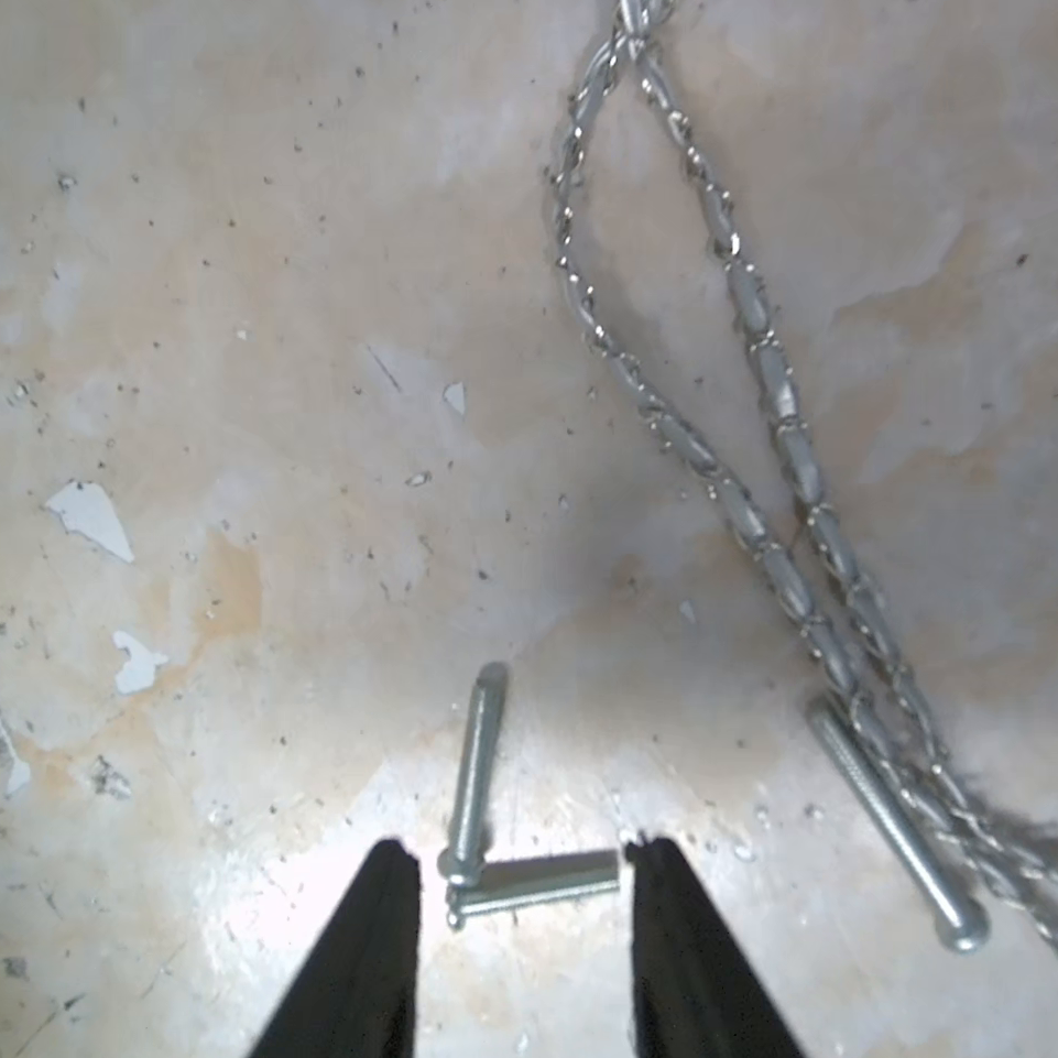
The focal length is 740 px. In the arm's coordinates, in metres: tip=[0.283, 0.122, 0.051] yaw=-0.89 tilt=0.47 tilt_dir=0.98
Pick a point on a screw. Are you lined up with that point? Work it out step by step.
Screw: at (481, 738)
Where the gripper would land: (517, 758)
Offset right in the picture ≈ -0.006 m
Offset up in the picture ≈ 0.004 m
Picture right, in the arm's axes = (cos(yaw), sin(yaw)) = (cos(-0.89), sin(-0.89)) = (0.629, -0.777)
Picture up, in the arm's axes = (-sin(yaw), cos(yaw)) = (0.777, 0.629)
Move = offset right · picture right + offset up · picture up = -0.006 · (0.629, -0.777) + 0.004 · (0.777, 0.629) = (-0.001, 0.007) m
Target = tip + move = (0.283, 0.122) + (-0.001, 0.007) = (0.282, 0.129) m
Length of the move = √((-0.001)² + 0.007²) = 0.007 m
Lined up (within 0.02 m)? 0.007 < 0.02, so yes
